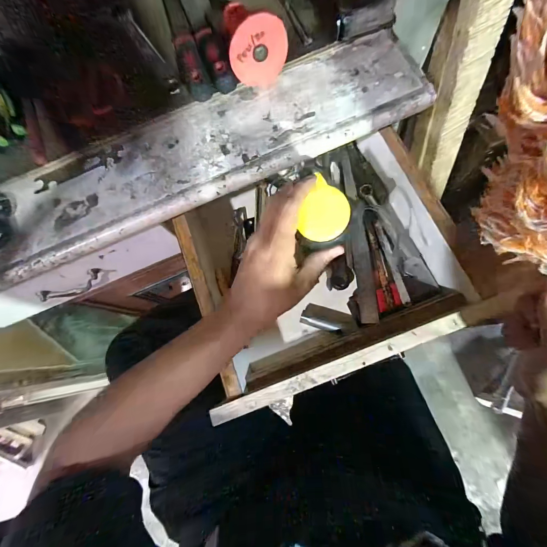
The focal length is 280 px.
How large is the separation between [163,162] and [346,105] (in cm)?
25.6

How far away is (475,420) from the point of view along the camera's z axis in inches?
34.97

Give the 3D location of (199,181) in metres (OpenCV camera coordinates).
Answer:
(-0.097, -0.122, 0.364)

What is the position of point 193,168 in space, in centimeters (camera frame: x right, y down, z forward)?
(-10.6, -14.0, 36.7)

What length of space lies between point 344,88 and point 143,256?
436 mm

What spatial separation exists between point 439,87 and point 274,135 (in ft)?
1.553

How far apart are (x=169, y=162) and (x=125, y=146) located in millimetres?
76

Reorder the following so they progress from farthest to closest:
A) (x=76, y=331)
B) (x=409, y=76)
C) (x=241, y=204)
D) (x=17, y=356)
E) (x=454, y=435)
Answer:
(x=454, y=435), (x=76, y=331), (x=17, y=356), (x=241, y=204), (x=409, y=76)

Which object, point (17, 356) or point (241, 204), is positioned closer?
point (241, 204)

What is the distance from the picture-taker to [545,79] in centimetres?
18.0

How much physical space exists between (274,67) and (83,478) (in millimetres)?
526

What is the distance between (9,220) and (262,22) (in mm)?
423

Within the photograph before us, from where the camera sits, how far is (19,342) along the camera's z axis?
1.858ft

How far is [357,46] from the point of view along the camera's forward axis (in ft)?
1.250

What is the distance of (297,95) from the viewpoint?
370 mm

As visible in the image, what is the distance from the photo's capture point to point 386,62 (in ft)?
1.193

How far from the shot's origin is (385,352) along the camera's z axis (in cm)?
31.6

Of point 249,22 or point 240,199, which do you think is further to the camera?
point 240,199

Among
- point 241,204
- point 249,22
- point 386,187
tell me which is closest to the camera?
point 249,22

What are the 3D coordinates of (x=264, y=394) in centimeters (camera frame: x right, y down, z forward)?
(-1.1, 14.1, 32.0)

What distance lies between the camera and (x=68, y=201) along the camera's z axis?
0.385 metres

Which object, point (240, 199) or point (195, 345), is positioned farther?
point (240, 199)

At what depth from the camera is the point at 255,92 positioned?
0.387 metres
